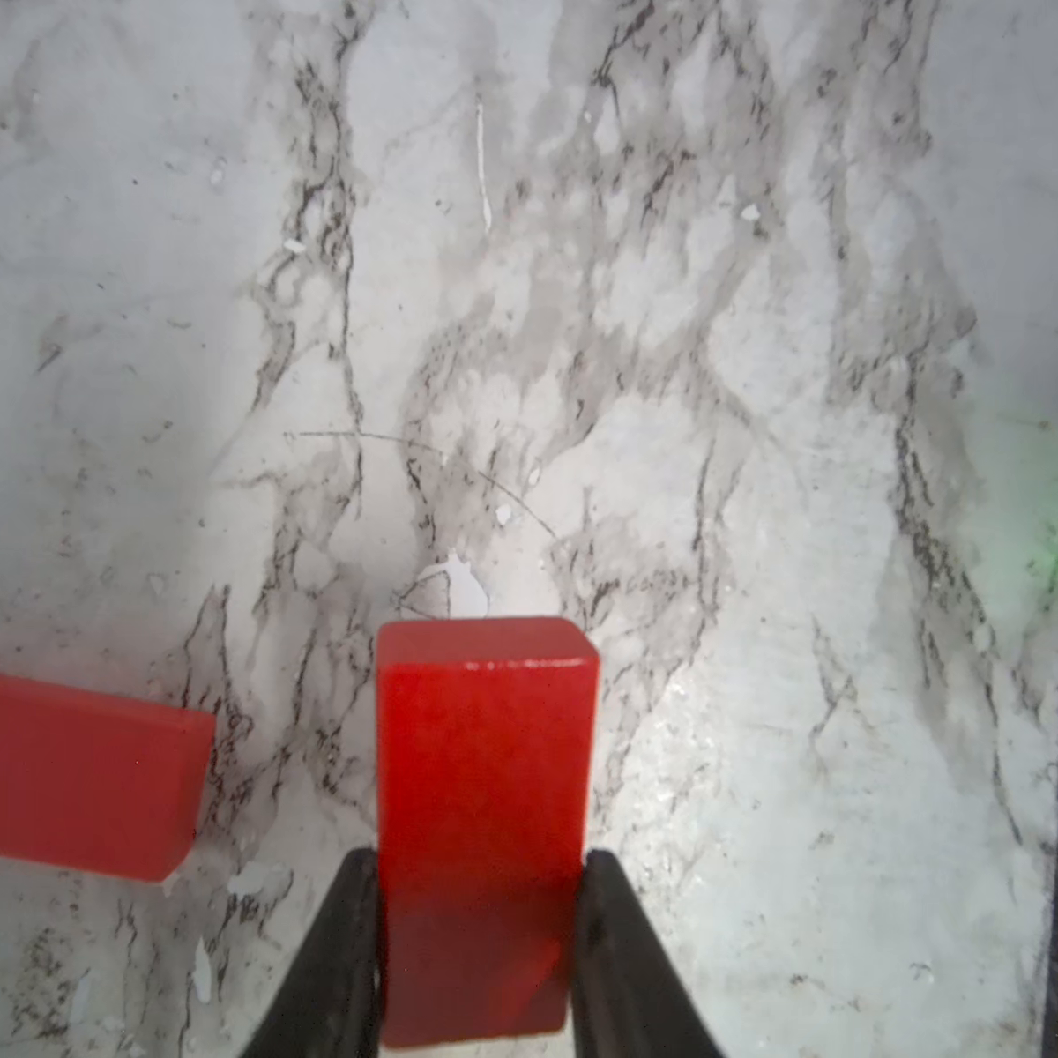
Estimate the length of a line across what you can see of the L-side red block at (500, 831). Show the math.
True span ≈ 2.7 cm
Edge pixels: (380, 833), (583, 831)
Span in the image = sqrt((583 - 380)^2 + (833 - 831)^2) = 203 px
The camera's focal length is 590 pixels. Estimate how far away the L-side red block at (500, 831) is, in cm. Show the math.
Distance = focal length * true span / span in the image = 590 * 2.7 / 203 = 7.8 cm
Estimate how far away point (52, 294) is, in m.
0.14
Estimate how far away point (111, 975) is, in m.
0.13
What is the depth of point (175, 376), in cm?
14.5
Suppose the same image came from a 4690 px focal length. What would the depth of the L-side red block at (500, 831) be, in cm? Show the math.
Distance = focal length * true span / span in the image = 4690 * 2.7 / 203 = 62.4 cm
